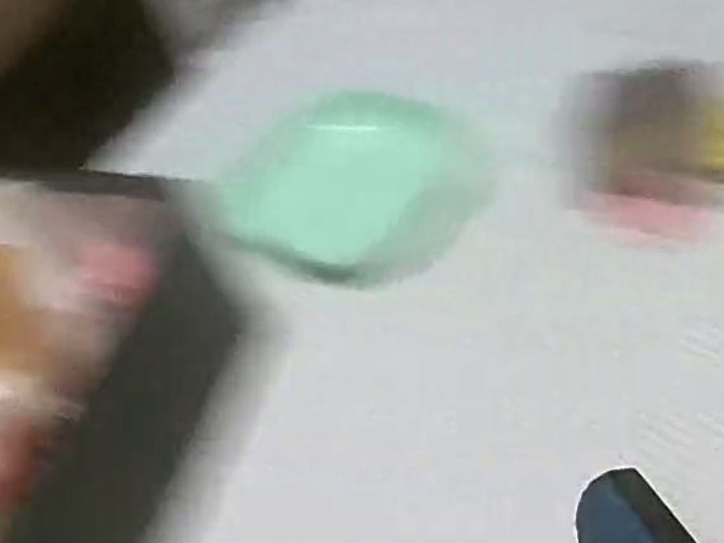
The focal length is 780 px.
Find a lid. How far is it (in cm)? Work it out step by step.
Position in the image: (358, 186)
Edges: (275, 263), (445, 109)
Apparent size = sqrt((445 - 275)^2 + (263 - 109)^2) = 229 px
Actual size: about 13.9 cm
Distance = focal length * actual size / apparent size = 780 * 13.9 / 229 = 47.3 cm
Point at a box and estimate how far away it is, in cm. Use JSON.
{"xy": [149, 439], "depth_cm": 31.7}
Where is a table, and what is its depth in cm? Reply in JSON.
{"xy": [529, 414], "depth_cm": 33.1}
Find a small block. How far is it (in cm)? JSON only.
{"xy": [656, 123], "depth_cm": 34.8}
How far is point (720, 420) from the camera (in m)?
0.291
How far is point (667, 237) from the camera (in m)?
0.360
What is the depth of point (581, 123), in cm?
43.0
